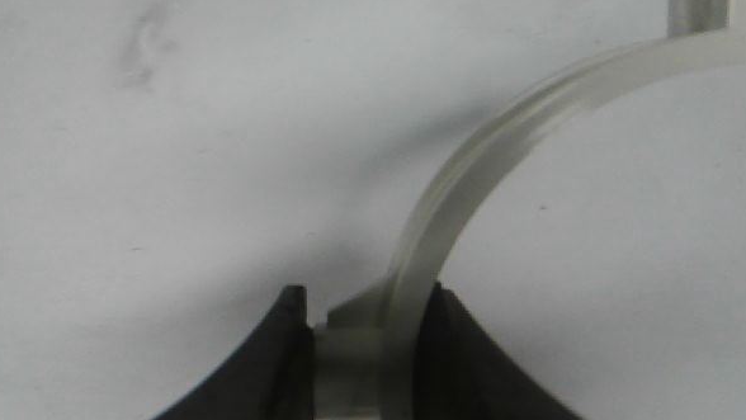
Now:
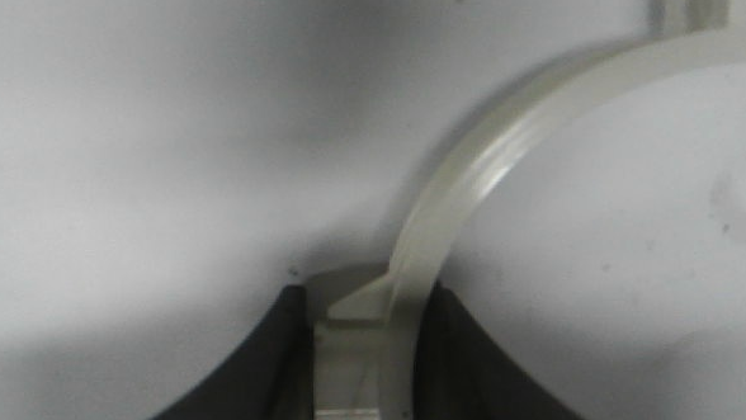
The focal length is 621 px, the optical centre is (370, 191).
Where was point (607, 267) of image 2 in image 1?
[711, 170]
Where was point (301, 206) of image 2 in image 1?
[534, 176]
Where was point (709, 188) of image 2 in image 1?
out of view
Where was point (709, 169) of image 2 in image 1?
out of view
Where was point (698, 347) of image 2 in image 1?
out of view
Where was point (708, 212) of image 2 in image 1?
out of view
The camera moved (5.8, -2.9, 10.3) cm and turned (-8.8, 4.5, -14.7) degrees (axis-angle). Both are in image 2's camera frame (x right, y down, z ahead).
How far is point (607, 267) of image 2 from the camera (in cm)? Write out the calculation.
Same point in image 1: (711, 170)
Lens distortion: small
With the camera's turn undone = (711, 170) rotated by (8.8, -4.5, 14.7) degrees = (659, 156)
Disparity in y = 156 − 267 = -111 px
Pixels from centre = 156 − 191 = -35 px
Depth = (focal length × move down − pixels from centre × move ahead) / disparity = (621 × (-2.9) − (-35) × 10.3) / (-111) = (-1800.9 − (-360.5)) / (-111) = -1440.4 / (-111) = 13.0 cm
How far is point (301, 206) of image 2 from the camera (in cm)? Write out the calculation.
Same point in image 1: (534, 176)
Lens distortion: small
With the camera's turn undone = (534, 176) rotated by (8.8, -4.5, 14.7) degrees = (495, 118)
Disparity in x = 495 − 301 = 194 px
Pixels from centre = 495 − 370 = 125 px
Depth = (focal length × move right − pixels from centre × move ahead) / disparity = (621 × 5.8 − 125 × 10.3) / 194 = (3601.8 − 1287.5) / 194 = 2314.3 / 194 = 11.9 cm
